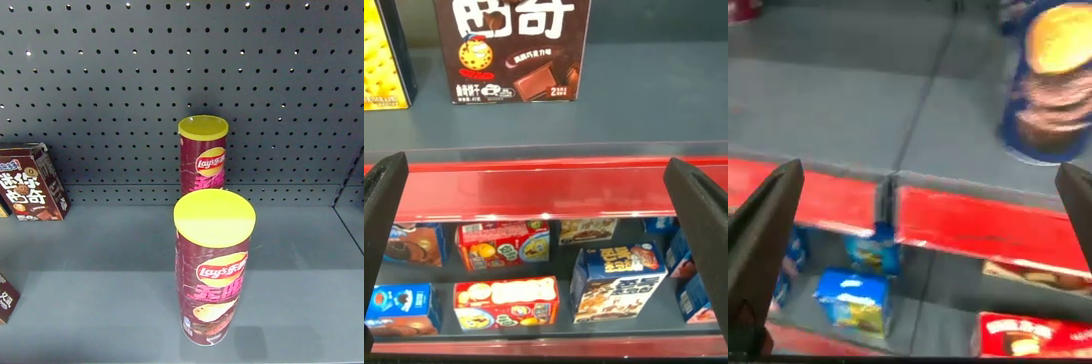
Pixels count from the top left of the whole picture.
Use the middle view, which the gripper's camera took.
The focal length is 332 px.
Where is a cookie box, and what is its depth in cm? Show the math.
Pixel: (509, 46)
Opposite edges: (443, 52), (583, 52)
Apparent size = 583 - 443 = 140 px
Real size ≈ 8.8 cm
Distance = focal length * real size / apparent size = 332 * 8.8 / 140 = 20.9 cm
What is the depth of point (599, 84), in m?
0.250
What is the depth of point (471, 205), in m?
0.207
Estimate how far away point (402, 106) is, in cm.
23.4
